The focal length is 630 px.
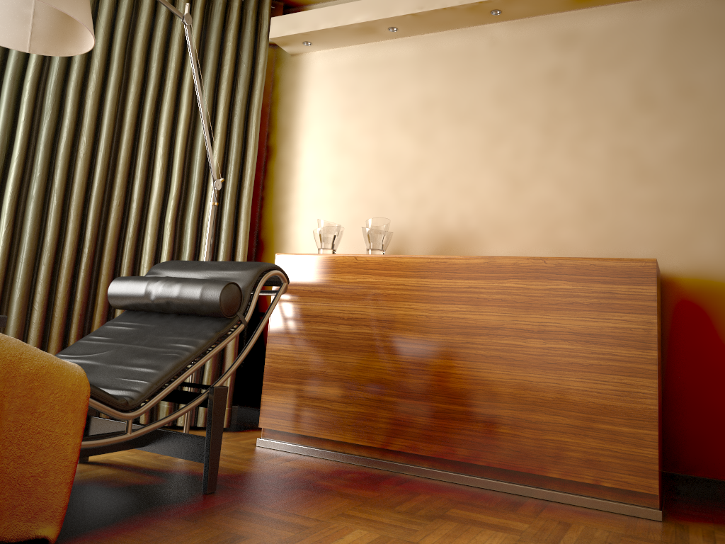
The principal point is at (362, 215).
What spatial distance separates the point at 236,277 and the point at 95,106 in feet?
4.99

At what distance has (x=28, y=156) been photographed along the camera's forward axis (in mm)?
3176

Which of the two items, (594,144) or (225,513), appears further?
(594,144)

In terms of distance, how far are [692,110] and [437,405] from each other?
168 cm

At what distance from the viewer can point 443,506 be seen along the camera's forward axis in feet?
6.94

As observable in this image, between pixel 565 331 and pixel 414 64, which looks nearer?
pixel 565 331

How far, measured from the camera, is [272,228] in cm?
361

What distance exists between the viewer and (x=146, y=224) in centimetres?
332

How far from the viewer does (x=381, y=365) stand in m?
2.68

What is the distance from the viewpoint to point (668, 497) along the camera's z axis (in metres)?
2.48

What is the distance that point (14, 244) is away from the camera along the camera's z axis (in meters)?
3.09

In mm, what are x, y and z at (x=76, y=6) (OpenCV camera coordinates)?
(-860, -628, 1882)

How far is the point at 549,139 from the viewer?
2984 millimetres

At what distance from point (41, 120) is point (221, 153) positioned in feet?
2.97

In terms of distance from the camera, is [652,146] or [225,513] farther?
[652,146]

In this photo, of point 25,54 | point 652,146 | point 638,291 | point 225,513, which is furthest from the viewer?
point 25,54

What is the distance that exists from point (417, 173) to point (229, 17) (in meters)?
1.44

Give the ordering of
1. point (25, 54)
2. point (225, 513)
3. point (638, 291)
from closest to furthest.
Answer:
point (225, 513) → point (638, 291) → point (25, 54)

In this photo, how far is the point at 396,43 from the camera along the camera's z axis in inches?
137

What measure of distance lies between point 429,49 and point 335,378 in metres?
1.79

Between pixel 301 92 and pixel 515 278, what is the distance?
72.5 inches

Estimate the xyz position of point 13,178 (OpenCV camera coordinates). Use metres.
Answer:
(-1.71, -0.18, 3.07)

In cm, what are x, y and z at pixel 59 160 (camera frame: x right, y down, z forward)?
(-153, -28, 317)
